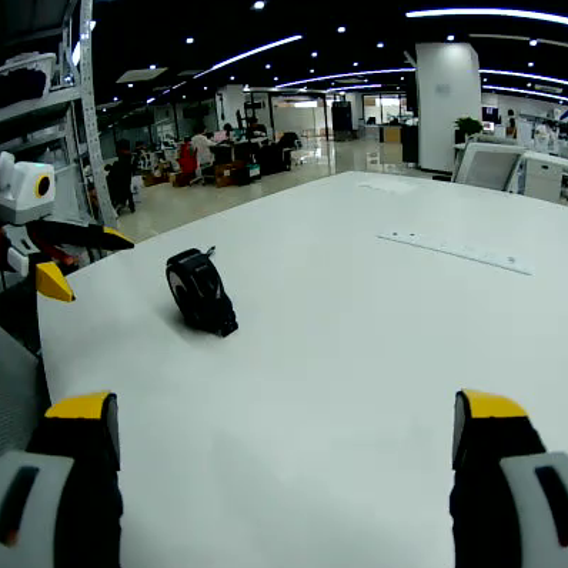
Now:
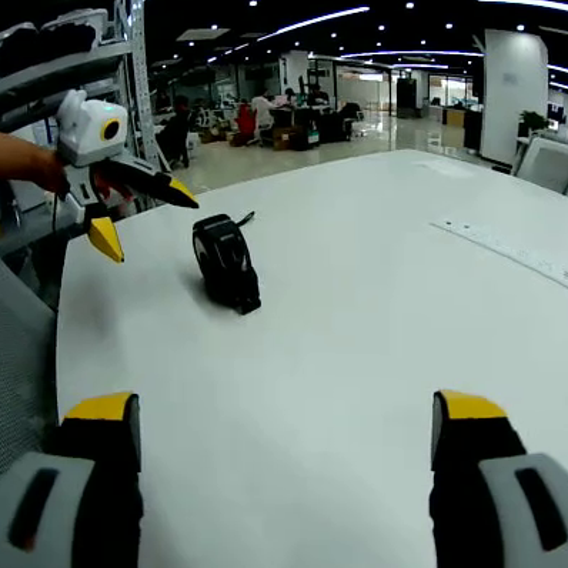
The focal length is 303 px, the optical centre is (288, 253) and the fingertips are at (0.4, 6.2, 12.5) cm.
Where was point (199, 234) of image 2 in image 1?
[174, 269]
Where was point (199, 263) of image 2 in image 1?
[174, 296]
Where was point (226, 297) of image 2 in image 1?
[206, 323]
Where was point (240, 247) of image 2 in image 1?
[214, 276]
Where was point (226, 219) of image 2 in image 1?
[196, 252]
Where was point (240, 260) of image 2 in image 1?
[215, 288]
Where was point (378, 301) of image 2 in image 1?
[344, 310]
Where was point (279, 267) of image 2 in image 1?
[247, 293]
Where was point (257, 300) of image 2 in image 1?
[234, 323]
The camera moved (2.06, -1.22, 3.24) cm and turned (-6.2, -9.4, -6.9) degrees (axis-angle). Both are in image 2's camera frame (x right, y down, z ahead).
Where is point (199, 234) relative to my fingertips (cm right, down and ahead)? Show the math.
Match in image 1: (174, 269)
Lens distortion: too large to triangulate
Estimated depth: about 31.3 cm
Right of the camera: about -9.6 cm
Down from the camera: about -2.0 cm
Offset = (right, down, depth) - fingertips = (-9.6, -2.0, 31.3) - (0.4, 6.2, 12.5) = (-10.0, -8.2, 18.8) cm
Is that point where the fingertips would close? no
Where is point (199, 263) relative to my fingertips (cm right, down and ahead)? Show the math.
Match in image 1: (174, 296)
Lens distortion: too large to triangulate
Estimated depth: about 35.0 cm
Right of the camera: about -10.7 cm
Down from the camera: about 1.2 cm
Offset = (right, down, depth) - fingertips = (-10.7, 1.2, 35.0) - (0.4, 6.2, 12.5) = (-11.1, -5.0, 22.5) cm
Is that point where the fingertips would close? no
